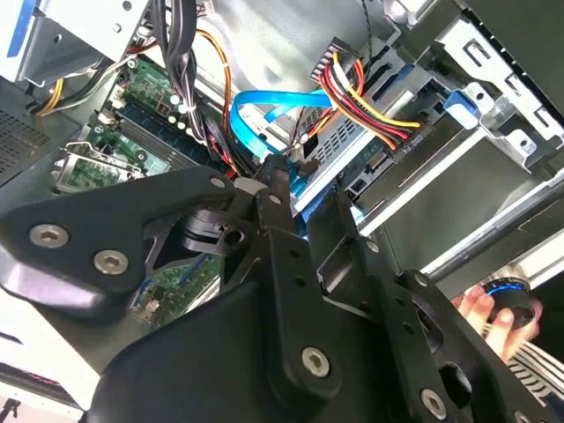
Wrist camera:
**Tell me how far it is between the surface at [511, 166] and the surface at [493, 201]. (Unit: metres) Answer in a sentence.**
The 3D distance between the surface at [511, 166] and the surface at [493, 201] comes to 0.024 m.

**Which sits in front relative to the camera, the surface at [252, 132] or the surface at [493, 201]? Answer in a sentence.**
The nearer to the camera, of the surface at [252, 132] and the surface at [493, 201], is the surface at [252, 132].

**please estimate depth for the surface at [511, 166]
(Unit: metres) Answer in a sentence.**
The distance from the camera to the surface at [511, 166] is 0.208 m.

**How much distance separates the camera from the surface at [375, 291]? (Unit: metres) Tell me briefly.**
The surface at [375, 291] is at a depth of 0.093 m.

